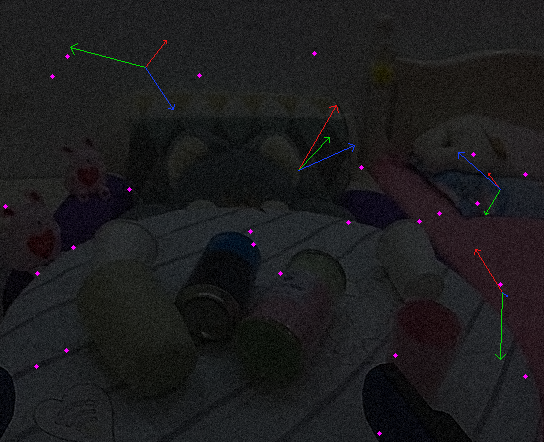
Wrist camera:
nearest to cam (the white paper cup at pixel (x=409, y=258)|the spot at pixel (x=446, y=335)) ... The spot at pixel (x=446, y=335).
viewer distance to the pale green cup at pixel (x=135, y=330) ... 29.2 centimetres.
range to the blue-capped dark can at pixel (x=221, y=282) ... 36.0 centimetres.
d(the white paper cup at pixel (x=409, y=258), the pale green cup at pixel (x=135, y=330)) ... 30.1 centimetres.
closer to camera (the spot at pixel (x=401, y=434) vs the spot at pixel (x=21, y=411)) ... The spot at pixel (x=401, y=434).
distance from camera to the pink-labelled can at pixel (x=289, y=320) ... 31.7 centimetres.
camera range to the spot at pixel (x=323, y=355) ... 36.7 centimetres.
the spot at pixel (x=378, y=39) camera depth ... 125.2 centimetres.
